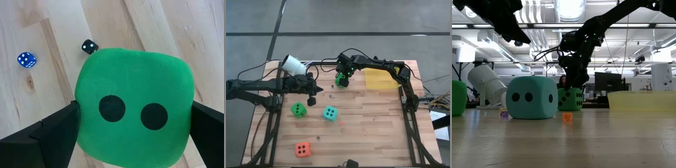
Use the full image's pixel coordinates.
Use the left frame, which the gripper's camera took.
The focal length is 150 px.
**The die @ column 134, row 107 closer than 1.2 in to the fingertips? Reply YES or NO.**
YES

